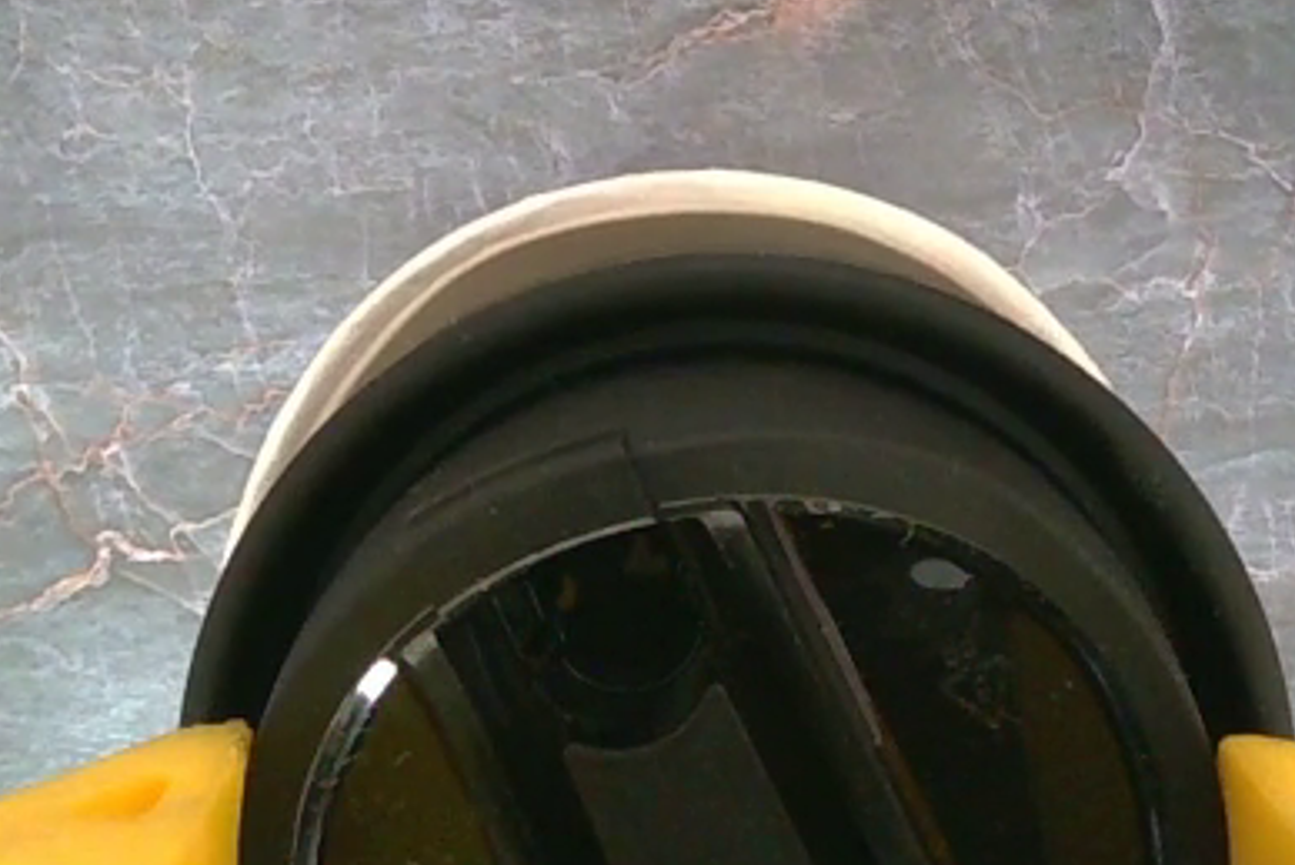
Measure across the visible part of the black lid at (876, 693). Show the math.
True size ~ 8.3 cm
Endpoints: (191, 693), (1283, 693)
Size in the image = 1283 - 191 = 1092 px
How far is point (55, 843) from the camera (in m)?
0.074
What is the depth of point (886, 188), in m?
0.227
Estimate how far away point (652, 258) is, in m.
0.099
